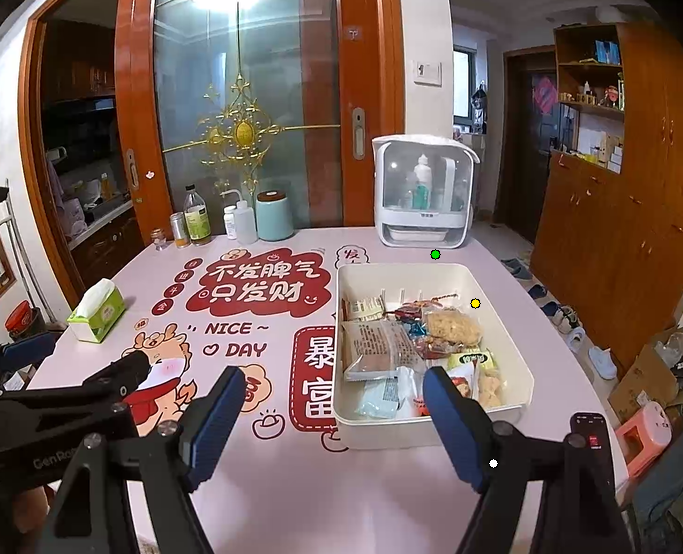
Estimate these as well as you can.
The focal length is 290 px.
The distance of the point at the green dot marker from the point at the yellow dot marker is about 30.4 cm.
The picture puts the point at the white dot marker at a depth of 6.3 cm.
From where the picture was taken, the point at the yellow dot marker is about 45.6 cm away.
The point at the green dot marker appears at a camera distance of 74.0 cm.
